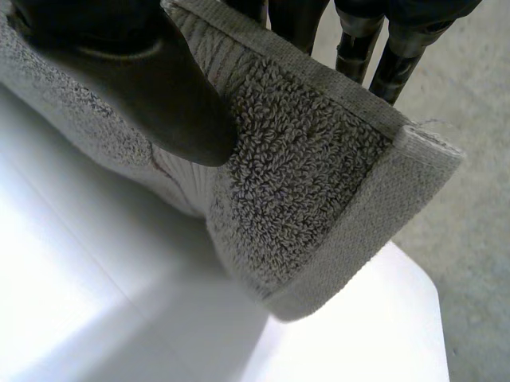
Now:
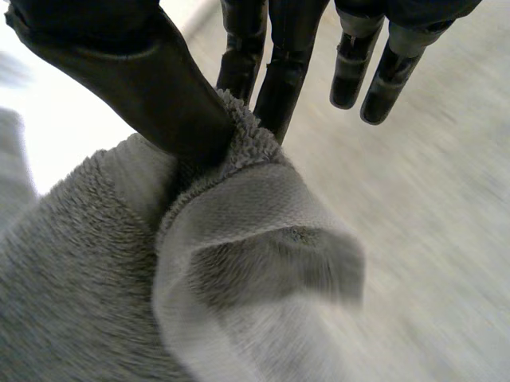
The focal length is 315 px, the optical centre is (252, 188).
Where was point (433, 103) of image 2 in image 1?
out of view
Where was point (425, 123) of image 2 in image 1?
out of view
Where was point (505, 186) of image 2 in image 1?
out of view
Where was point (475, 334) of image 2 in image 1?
[421, 106]
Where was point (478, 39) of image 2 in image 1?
out of view
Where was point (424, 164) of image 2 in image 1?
out of view
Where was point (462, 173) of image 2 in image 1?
out of view
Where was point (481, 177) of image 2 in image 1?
out of view
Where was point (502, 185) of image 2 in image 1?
out of view
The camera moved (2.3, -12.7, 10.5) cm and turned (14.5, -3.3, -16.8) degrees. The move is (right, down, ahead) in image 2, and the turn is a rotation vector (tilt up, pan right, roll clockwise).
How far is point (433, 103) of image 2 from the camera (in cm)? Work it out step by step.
In image 1: out of view, so can't triangulate
Depth ~ 54.5 cm
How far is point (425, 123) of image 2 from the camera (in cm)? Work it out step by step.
In image 1: out of view, so can't triangulate
Depth ~ 54.8 cm
